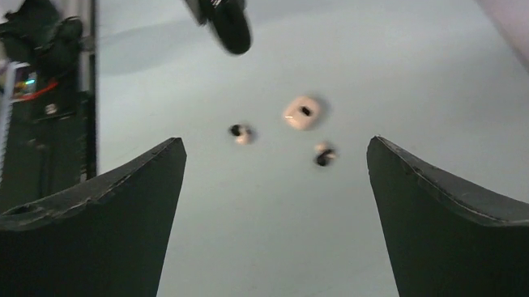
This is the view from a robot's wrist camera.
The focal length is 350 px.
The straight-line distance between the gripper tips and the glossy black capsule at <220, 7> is 4 inches.
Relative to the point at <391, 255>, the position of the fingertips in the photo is higher.
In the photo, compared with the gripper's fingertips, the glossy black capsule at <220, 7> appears higher.
